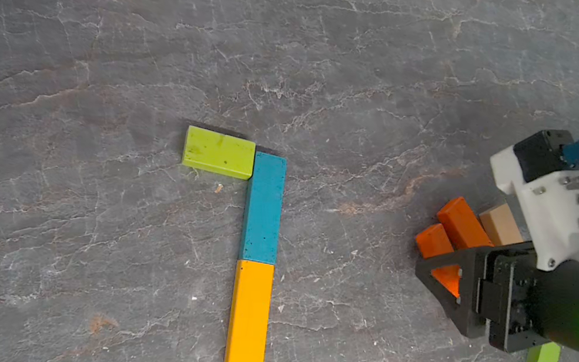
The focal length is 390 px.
Query: the depth at the spot at pixel (55, 357)?
[a] 1.1 inches [b] 4.8 inches [c] 10.1 inches [d] 2.3 inches
Result: c
Query: Range to the spot at pixel (108, 258)?
[a] 21.8 inches [b] 81.0 inches [c] 42.0 inches [d] 11.3 inches
Result: d
Query: the depth at the spot at pixel (392, 43)?
[a] 10.4 inches [b] 31.3 inches [c] 18.1 inches [d] 6.0 inches
Result: c
